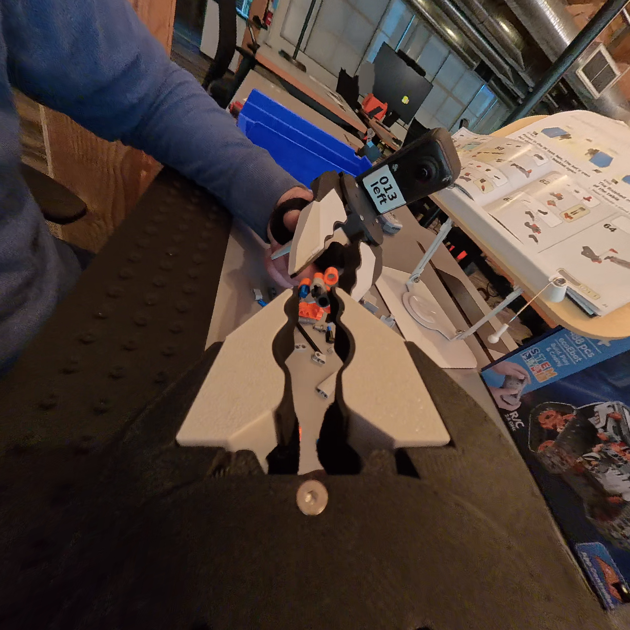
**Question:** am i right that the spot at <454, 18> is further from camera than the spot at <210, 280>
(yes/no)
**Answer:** Yes.

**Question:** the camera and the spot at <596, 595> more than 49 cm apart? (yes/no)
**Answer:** No.

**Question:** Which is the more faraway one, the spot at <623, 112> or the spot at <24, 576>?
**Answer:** The spot at <623, 112>.

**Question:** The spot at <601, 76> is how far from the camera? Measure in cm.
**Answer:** About 375.4 cm.

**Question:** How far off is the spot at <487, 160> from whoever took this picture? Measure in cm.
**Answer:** About 38.3 cm.

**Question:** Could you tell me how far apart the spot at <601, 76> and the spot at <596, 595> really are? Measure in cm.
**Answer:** About 632.1 cm.

